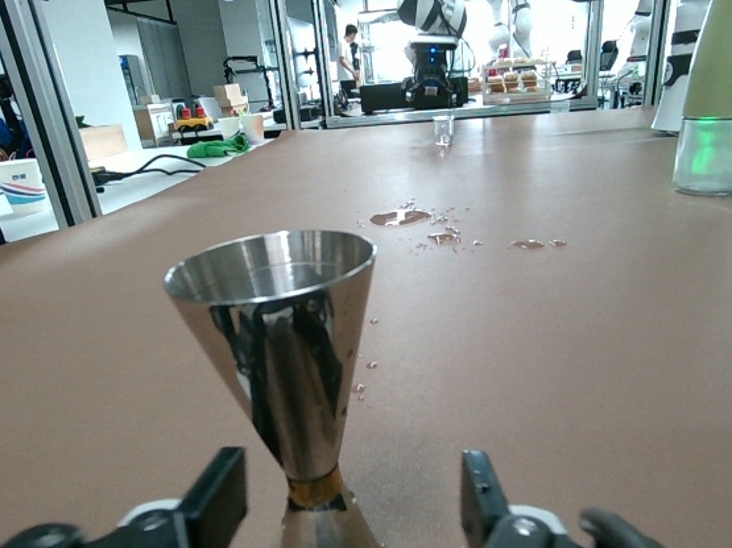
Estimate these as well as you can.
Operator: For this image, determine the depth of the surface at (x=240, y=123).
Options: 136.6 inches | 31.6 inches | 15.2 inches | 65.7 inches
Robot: 65.7 inches
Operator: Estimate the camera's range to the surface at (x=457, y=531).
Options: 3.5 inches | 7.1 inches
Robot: 7.1 inches
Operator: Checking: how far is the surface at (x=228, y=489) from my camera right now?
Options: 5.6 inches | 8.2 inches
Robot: 5.6 inches
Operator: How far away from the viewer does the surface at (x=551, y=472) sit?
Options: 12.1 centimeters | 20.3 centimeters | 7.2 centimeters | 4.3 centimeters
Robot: 20.3 centimeters
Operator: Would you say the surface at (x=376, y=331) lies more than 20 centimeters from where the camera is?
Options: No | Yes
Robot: Yes
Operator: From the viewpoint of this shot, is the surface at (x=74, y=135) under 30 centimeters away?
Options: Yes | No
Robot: No
